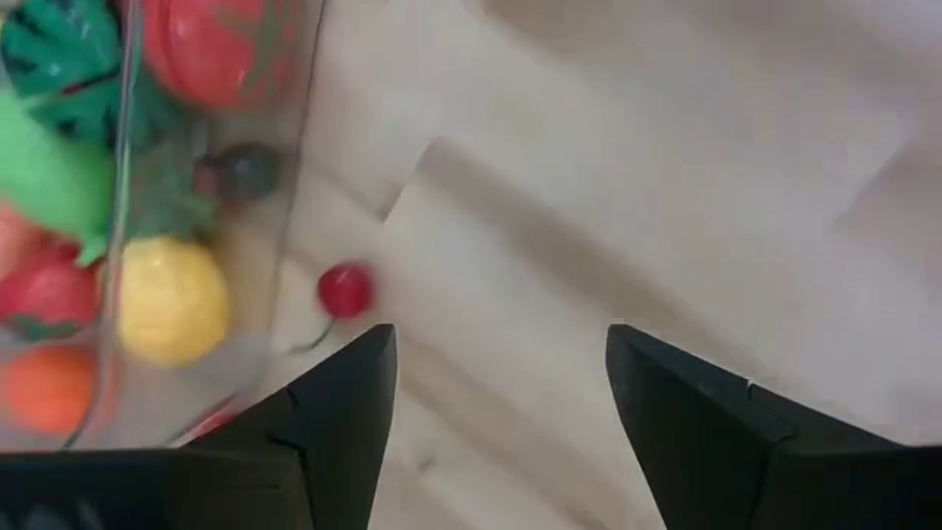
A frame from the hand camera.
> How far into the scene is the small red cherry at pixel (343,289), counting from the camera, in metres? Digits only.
0.193
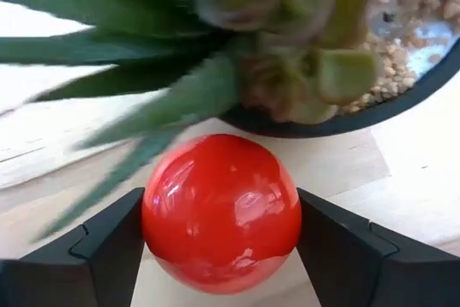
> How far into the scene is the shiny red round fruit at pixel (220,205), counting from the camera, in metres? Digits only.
0.080
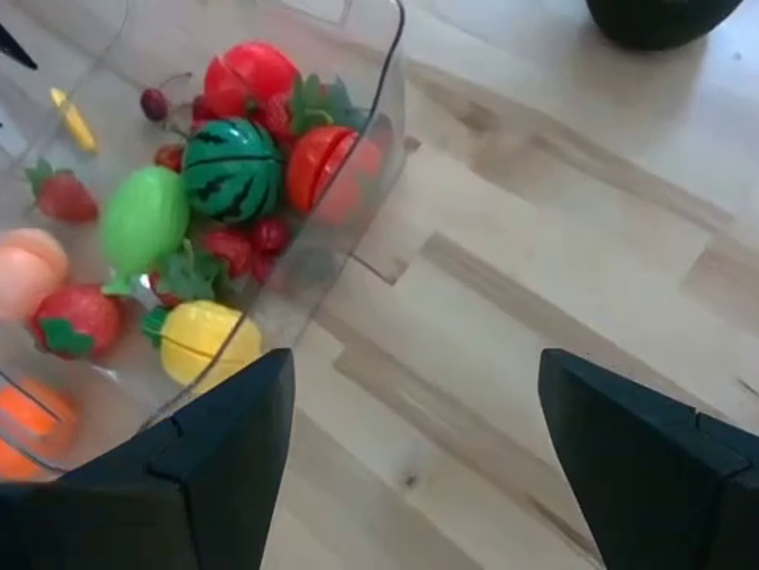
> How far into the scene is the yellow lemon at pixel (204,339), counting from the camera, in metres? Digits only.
0.262
